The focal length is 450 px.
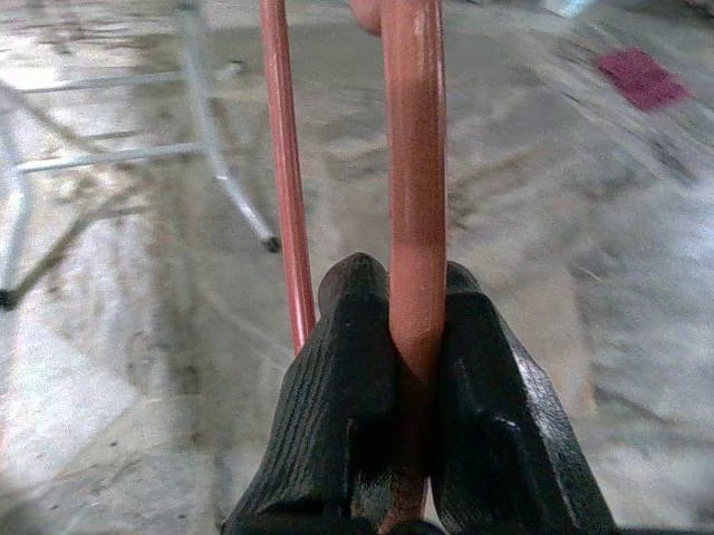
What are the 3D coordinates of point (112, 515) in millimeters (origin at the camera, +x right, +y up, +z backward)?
(-358, -373, -667)

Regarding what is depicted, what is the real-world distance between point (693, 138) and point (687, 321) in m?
0.624

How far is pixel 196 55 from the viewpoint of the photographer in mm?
780

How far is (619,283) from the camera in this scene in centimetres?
99.0

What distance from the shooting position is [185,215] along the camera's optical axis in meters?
0.927

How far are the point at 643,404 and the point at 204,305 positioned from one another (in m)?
0.851

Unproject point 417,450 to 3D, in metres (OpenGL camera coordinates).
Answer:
(0.009, -0.027, -0.065)

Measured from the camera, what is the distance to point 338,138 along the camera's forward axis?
42.61 inches

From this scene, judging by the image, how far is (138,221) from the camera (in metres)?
0.909

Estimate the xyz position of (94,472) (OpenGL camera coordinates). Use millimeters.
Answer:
(-399, -320, -692)

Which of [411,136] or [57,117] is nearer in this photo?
[411,136]

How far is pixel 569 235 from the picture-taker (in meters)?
1.036

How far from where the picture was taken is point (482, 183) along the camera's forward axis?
3.530ft

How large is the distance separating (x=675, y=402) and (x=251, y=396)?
802 millimetres

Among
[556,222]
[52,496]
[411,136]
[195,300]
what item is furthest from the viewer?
[556,222]

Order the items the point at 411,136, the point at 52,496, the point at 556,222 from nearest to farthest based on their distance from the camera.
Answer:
the point at 411,136 < the point at 52,496 < the point at 556,222

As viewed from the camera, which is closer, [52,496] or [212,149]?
[52,496]

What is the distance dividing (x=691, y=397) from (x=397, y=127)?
1.083m

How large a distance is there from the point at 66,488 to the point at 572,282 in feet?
3.250

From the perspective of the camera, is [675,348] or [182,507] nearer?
[182,507]

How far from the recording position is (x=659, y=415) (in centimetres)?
85.6

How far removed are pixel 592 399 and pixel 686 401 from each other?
0.642 ft

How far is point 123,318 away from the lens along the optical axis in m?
0.815
